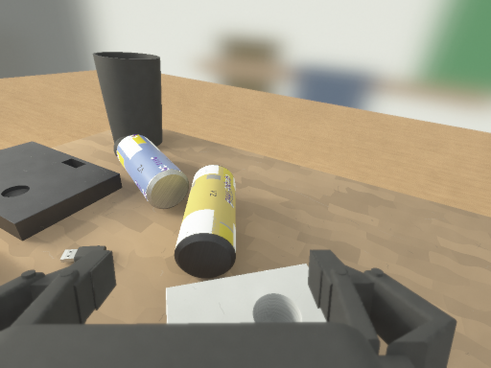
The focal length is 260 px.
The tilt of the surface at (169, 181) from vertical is 0 deg.
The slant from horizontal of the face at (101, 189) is 89 deg.
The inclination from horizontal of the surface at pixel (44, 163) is 0 deg.
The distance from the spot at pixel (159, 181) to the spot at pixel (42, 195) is 5 inches.
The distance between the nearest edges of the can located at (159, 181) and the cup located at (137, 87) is 2 inches.
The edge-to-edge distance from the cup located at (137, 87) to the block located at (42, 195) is 4 inches.
